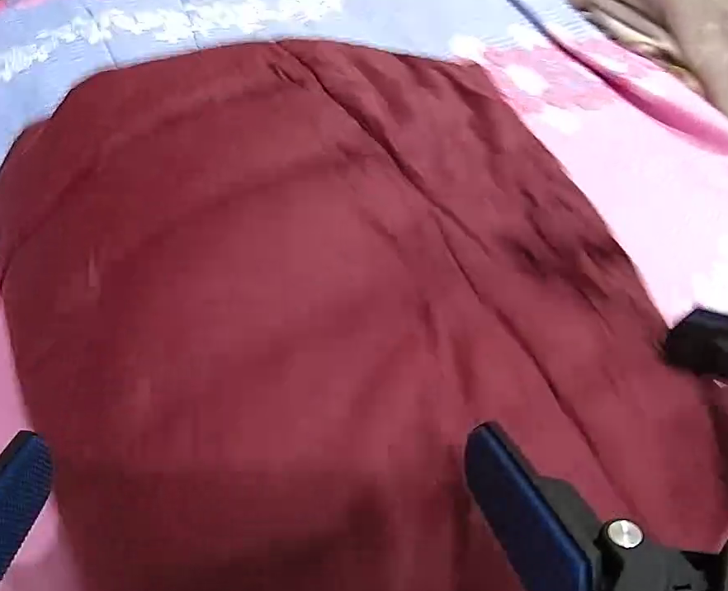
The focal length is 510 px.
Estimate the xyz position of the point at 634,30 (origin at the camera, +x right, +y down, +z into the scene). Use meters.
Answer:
(0.367, -0.327, 0.525)

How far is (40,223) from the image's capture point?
6.75 inches

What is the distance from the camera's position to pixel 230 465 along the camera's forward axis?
0.125 m

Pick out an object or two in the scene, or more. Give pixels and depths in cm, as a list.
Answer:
- maroon quilted jacket [296,323]: 14.8 cm

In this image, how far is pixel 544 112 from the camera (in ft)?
1.386

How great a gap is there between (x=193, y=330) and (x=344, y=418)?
0.164 ft

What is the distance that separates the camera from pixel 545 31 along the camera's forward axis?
0.501 m

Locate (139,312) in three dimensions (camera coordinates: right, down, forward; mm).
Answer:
(-67, 5, 143)

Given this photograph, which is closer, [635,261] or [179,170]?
[179,170]

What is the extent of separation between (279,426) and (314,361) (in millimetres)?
22

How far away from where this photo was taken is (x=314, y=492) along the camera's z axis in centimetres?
12.5

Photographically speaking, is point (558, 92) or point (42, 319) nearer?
point (42, 319)

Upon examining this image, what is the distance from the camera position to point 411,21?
0.458 m

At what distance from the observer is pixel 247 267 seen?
0.153m

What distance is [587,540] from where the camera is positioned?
0.075 m

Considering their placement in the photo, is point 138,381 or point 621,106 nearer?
point 138,381

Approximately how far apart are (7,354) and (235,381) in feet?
0.515

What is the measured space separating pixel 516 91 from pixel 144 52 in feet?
1.083
